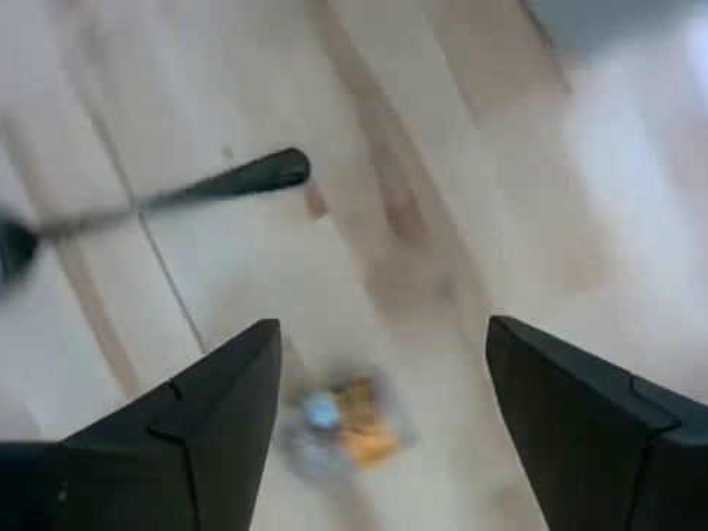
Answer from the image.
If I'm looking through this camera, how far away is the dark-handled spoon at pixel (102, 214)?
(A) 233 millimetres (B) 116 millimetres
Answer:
A
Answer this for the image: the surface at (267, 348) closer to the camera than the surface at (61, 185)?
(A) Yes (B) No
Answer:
A
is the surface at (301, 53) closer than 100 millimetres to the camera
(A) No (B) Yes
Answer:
A
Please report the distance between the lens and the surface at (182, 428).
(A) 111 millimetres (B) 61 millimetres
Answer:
B
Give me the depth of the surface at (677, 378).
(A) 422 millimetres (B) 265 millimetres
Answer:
B
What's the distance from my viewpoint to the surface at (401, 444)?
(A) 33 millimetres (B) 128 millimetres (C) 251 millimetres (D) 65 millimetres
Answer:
C
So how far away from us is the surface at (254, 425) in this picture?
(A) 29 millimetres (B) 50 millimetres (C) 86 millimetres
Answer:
C
